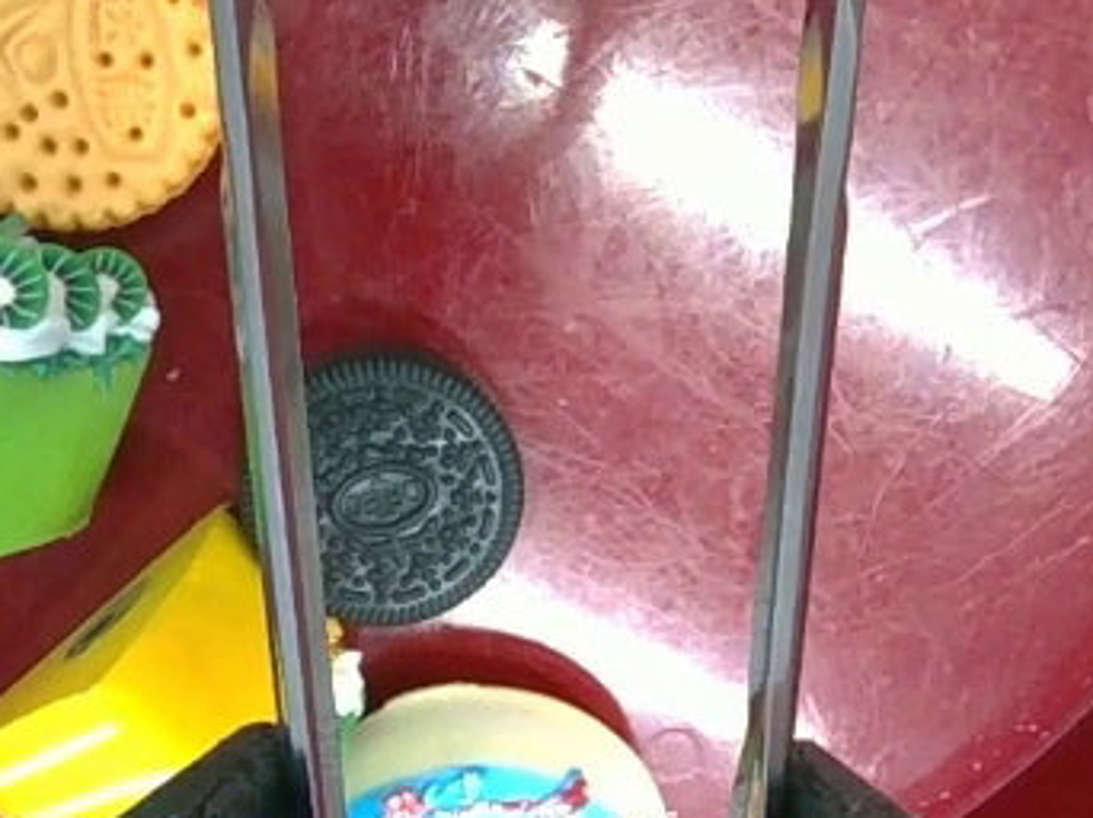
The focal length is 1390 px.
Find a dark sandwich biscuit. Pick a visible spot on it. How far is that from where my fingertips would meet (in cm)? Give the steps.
Where the fingertips would meet: at (528, 760), depth: about 14.9 cm
Dark sandwich biscuit: at (410, 477), depth: about 22.1 cm
Ahead = object depth - fingertip depth = 22.1 - 14.9 = 7.2 cm
Right of the fingertips: about -2.0 cm
Down from the fingertips: about -3.6 cm
Total distance = sqrt(ahead^2 + right^2 + down^2) = sqrt(7.2^2 + (-2.0)^2 + (-3.6)^2) = 8.3 cm
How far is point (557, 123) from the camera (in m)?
0.217
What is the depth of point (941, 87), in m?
0.222
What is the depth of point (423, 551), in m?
0.226
